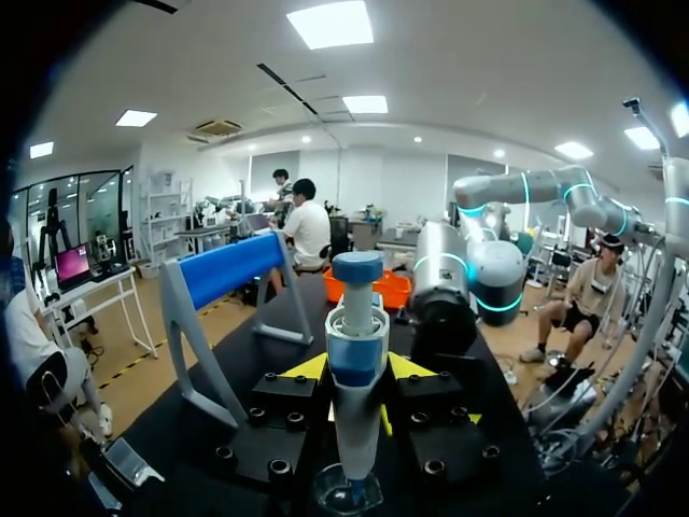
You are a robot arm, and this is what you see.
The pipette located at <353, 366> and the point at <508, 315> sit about 0.4 metres from each other.
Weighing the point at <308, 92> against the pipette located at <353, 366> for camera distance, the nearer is the pipette located at <353, 366>.
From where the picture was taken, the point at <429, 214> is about 5.2 metres away.
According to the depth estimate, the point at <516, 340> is 1.8 metres from the camera.
